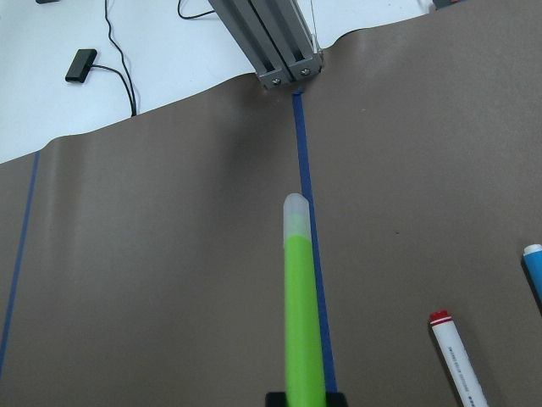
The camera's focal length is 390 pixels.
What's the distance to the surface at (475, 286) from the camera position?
Approximately 29 centimeters.
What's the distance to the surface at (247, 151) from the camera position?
Approximately 42 centimeters.
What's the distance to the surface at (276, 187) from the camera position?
Approximately 39 centimeters.
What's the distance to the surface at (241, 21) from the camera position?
Approximately 35 centimeters.
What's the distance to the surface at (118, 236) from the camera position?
Approximately 45 centimeters.
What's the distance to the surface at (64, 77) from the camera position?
Approximately 80 centimeters.
